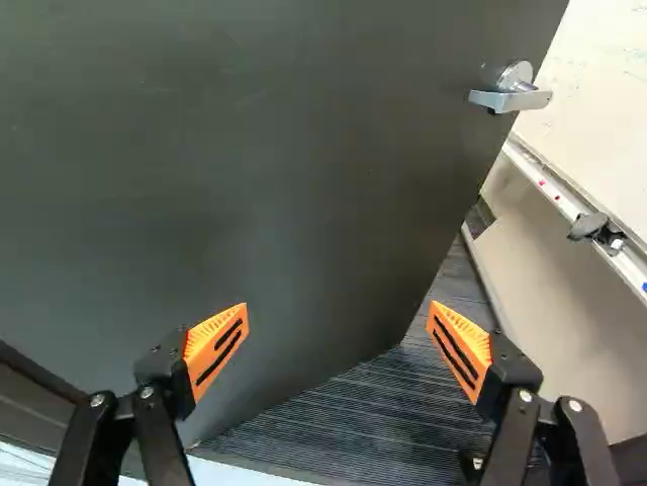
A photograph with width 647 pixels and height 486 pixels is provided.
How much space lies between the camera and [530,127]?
1.103 meters

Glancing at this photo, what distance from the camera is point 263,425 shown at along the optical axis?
88.6 cm

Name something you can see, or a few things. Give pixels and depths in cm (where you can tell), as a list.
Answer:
- door panel (253,173): 33.5 cm
- whiteboard (597,91): 76.6 cm
- handle (511,93)

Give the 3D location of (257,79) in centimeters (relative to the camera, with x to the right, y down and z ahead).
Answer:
(-8.4, -19.7, 27.0)

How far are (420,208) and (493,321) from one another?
106.1 centimetres

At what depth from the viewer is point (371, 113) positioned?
0.353m

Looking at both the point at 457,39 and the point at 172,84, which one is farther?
the point at 457,39

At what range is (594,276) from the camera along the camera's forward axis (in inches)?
32.74

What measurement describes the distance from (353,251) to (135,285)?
390 millimetres

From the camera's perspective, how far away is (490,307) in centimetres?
131.2

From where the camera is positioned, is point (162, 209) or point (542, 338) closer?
point (162, 209)

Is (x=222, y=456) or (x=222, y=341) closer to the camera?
(x=222, y=341)

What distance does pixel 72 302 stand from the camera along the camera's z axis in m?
0.333

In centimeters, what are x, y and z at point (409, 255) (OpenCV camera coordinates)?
(21.3, 0.4, 65.7)

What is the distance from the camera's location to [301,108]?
309 millimetres

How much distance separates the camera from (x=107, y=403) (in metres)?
0.102

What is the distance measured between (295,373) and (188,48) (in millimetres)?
847

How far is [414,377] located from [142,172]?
1141mm
